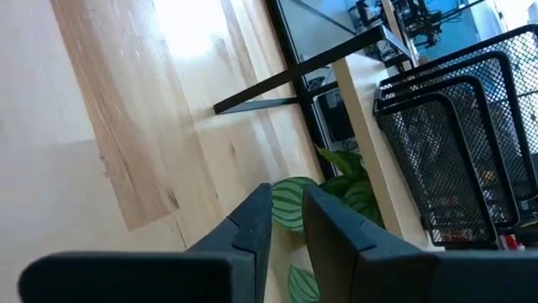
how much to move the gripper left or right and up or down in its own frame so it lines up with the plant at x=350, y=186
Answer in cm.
7.4 centimetres right and 7.8 centimetres down
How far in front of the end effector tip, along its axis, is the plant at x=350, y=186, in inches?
6.1 inches
